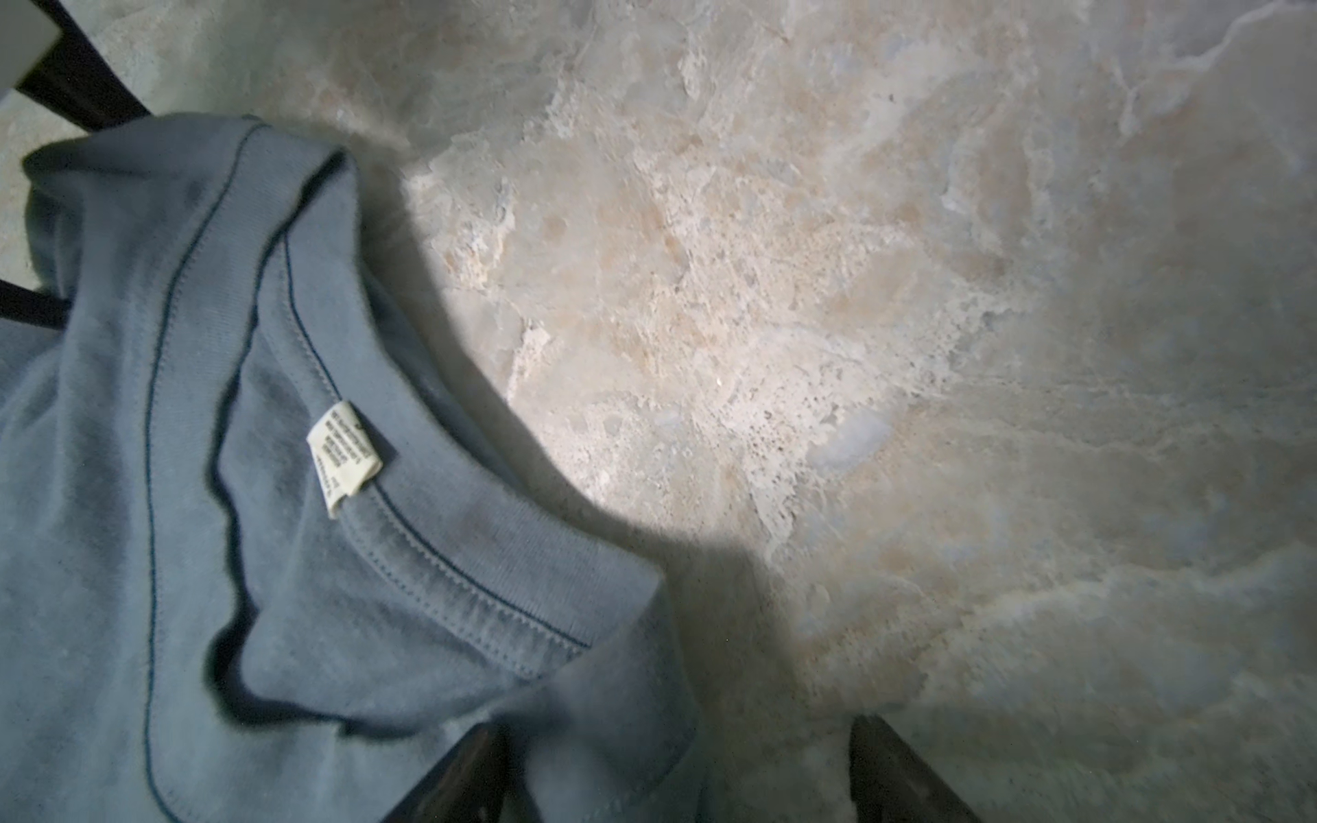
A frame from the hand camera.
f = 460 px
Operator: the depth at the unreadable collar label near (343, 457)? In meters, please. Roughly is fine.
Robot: 0.11 m.
